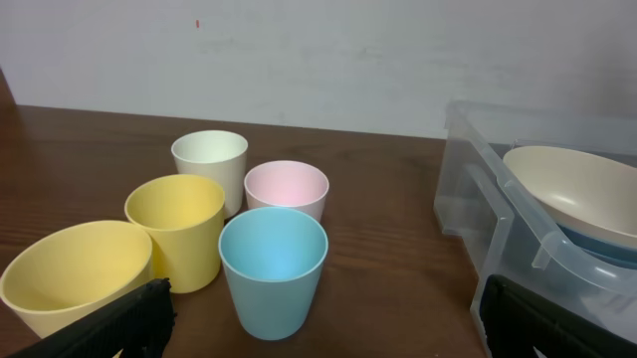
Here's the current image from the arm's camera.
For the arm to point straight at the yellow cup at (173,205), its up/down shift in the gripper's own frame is 3.1 inches down.
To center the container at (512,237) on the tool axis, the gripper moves 5.6 inches right and 2.8 inches down.
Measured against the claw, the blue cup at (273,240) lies left.
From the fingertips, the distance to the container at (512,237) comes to 8.0 inches.
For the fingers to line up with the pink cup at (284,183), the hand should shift 1.5 inches left.
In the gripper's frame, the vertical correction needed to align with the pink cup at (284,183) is 3.1 inches down.
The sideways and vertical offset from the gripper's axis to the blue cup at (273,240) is 1.6 inches left and 3.7 inches down.
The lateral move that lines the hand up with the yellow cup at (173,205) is 5.3 inches left.
